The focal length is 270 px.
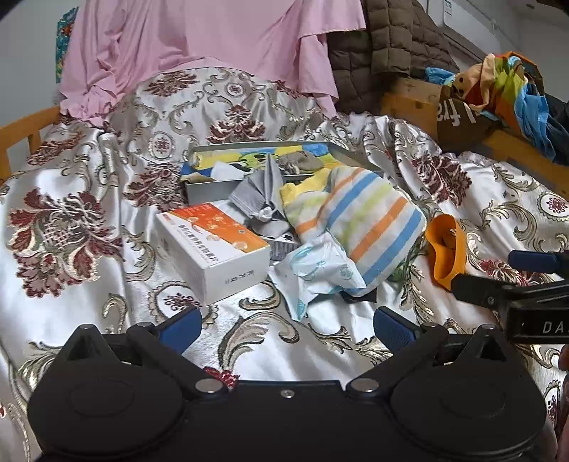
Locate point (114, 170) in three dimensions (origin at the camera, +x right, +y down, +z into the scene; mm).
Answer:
(-250, -108, 314)

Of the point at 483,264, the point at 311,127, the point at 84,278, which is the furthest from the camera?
the point at 311,127

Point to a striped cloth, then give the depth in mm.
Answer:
(359, 220), 262 mm

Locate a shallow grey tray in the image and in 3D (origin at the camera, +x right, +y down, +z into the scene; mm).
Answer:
(217, 187), at (-105, -88, 383)

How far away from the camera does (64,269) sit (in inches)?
7.18

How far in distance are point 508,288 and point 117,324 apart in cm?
26.9

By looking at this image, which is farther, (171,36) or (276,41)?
(276,41)

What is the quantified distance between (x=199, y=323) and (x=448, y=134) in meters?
0.711

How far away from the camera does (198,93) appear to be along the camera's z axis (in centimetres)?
61.6

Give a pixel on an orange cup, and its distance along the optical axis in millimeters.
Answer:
(446, 249), 303 millimeters

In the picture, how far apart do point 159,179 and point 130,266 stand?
232 millimetres

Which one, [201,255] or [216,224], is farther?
[216,224]

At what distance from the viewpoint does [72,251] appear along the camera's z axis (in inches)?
7.62

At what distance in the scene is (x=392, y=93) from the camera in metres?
0.747

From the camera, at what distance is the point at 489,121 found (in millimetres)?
444

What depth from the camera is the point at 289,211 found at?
1.050 feet

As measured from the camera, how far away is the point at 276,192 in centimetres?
32.2

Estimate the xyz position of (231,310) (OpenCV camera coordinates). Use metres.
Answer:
(-0.049, 0.056, 0.227)

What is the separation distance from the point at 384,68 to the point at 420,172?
0.420 m

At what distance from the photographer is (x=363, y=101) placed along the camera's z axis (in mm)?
802

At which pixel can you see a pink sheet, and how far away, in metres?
[199,46], 0.787 metres

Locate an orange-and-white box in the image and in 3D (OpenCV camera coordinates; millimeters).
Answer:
[213,249], at (-68, 3, 241)

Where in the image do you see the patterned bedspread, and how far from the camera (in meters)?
(89, 302), 0.176 meters
